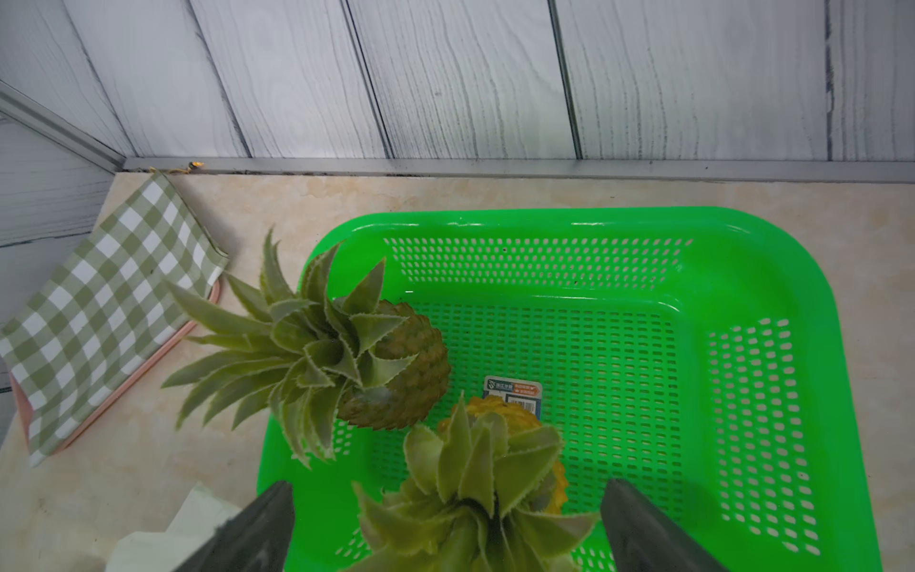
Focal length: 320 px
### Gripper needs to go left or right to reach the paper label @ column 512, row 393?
Right

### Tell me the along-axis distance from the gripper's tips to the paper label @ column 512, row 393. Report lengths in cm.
17.4 cm

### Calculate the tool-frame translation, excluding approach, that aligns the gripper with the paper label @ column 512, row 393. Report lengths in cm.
Right by 5.5 cm, then down by 11.8 cm

